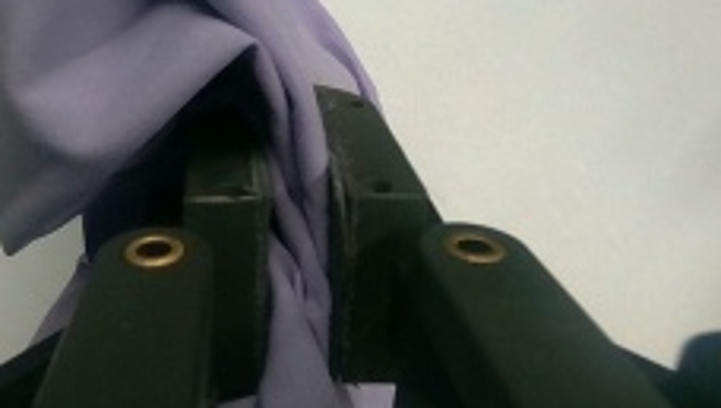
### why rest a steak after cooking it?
Resting lets the juices settle back through the meat, so less runs out when you cut it.

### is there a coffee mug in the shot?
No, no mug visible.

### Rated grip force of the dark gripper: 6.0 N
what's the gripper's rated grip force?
The gripper's rated grip force is 6.0 N.

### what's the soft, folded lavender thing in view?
A piece of fabric

### How far off is the cloth at (93, 33) from whoever took this picture? No need to be exact.
0.10 m

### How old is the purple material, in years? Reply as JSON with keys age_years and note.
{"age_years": null, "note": "can't tell age from a photo"}

### What is the distance between the camera and the point at (520, 112)? No need to be exact.
0.35 m

